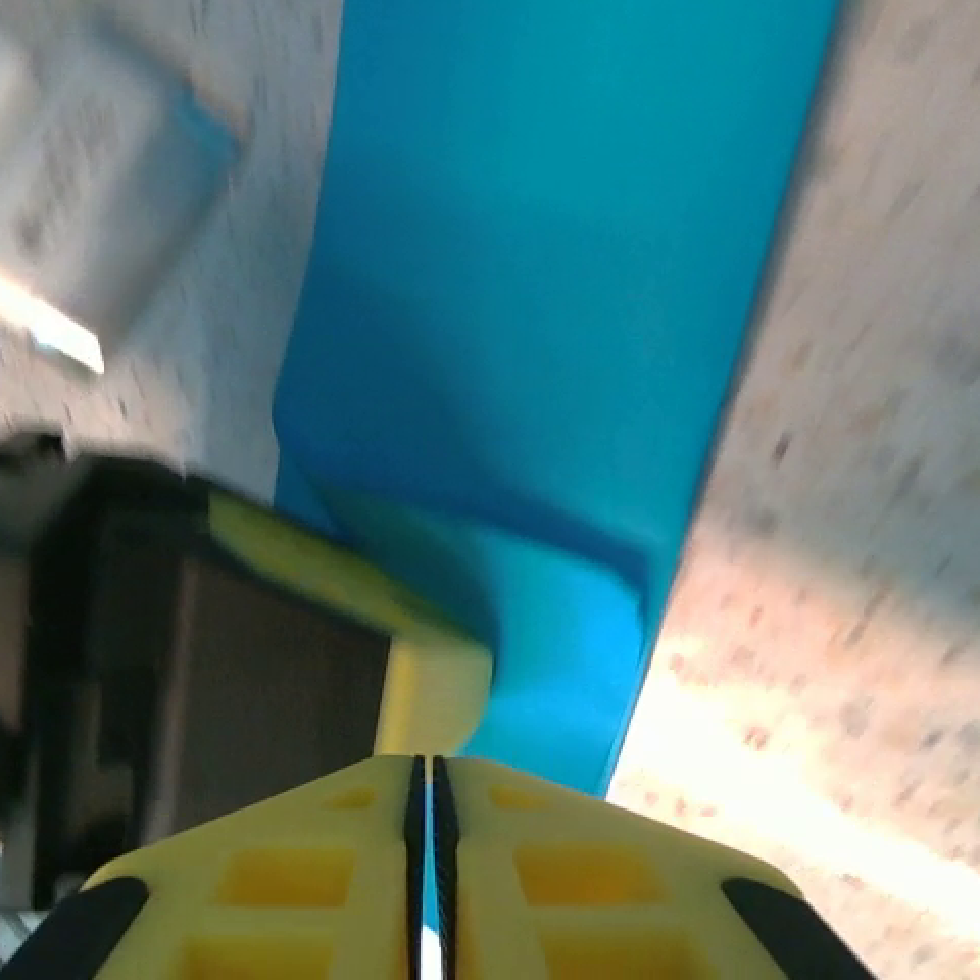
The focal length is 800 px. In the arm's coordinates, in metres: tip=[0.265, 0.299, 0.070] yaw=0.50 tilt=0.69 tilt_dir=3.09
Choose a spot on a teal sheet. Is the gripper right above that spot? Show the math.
Teal sheet: at (552, 192)
Spot straight below the gripper: (627, 656)
Offset right in the picture ≈ -0.014 m
Offset up in the picture ≈ 0.082 m
Picture right, in the arm's axes = (cos(yaw), sin(yaw)) = (cos(0.50), sin(0.50)) = (0.878, 0.479)
Picture up, in the arm's axes = (-sin(yaw), cos(yaw)) = (-0.479, 0.878)
Move = offset right × picture right + offset up × picture up = -0.014 × (0.878, 0.479) + 0.082 × (-0.479, 0.878) = (-0.052, 0.065) m
Target = tip + move = (0.265, 0.299) + (-0.052, 0.065) = (0.213, 0.364) m
Distance to move = √((-0.052)² + 0.065²) = 0.083 m
Lined up (within 0.02 m)? 0.083 ≥ 0.02, so no
